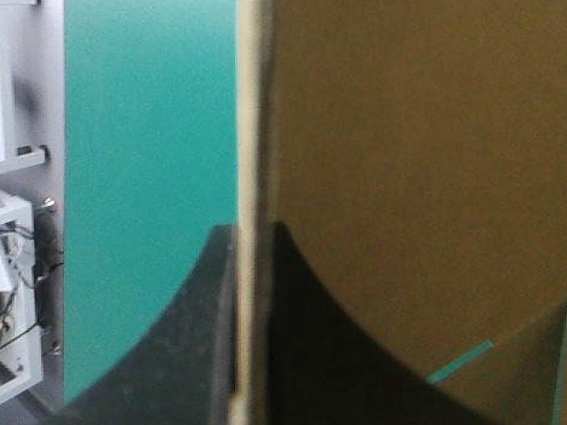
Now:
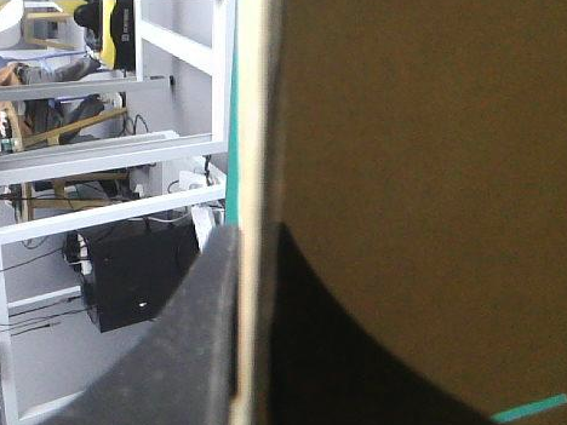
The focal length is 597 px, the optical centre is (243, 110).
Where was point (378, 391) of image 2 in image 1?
on the gripper
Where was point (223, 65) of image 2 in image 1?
out of view
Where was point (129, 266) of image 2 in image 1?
out of view
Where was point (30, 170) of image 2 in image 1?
out of view
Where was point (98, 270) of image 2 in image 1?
out of view
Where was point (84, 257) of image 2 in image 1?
out of view
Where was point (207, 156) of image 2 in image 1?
out of view
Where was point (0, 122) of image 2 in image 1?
out of view
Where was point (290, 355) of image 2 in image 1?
on the gripper
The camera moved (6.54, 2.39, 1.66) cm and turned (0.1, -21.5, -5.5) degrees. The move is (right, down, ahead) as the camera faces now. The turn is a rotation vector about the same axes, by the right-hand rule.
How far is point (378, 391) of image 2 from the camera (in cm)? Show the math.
Same point in image 1: it moves with the camera, so can't triangulate
Depth ≈ 6.4 cm
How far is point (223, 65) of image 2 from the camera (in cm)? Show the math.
Same point in image 1: out of view, so can't triangulate
Depth ≈ 250.5 cm
